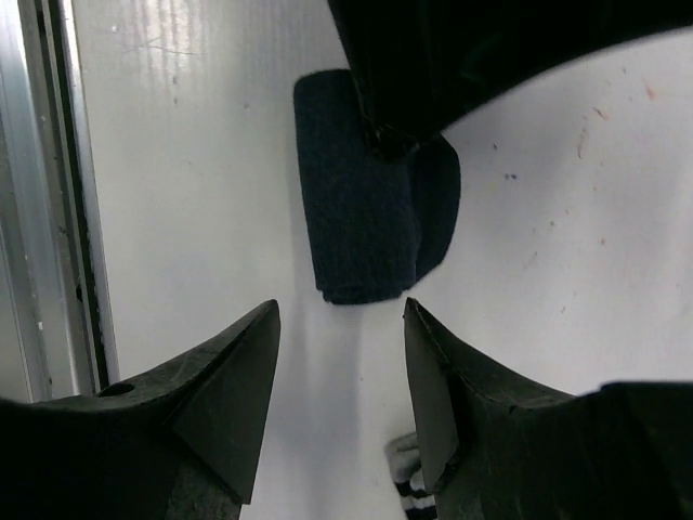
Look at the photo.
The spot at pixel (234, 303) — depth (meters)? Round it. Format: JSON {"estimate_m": 0.19}
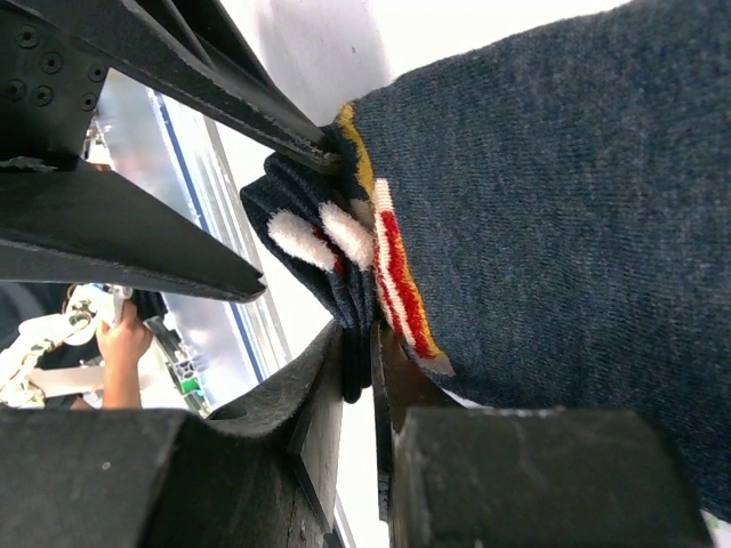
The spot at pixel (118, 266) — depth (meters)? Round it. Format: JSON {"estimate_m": 0.11}
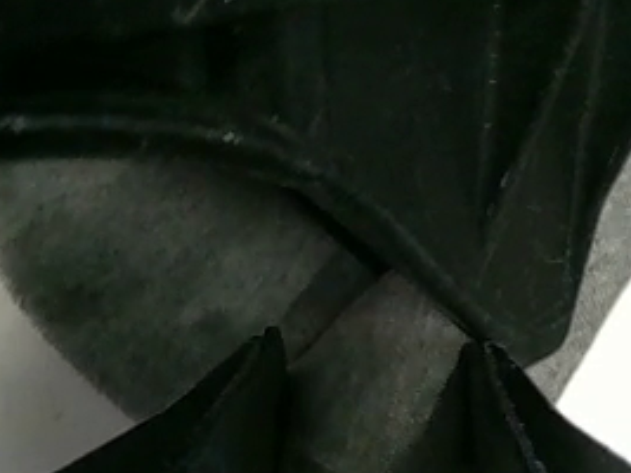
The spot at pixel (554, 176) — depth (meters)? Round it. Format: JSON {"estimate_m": 0.13}
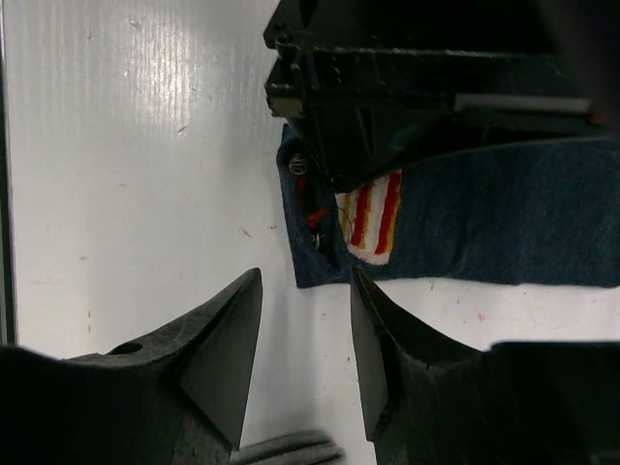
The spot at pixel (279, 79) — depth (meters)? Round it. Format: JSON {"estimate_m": 0.09}
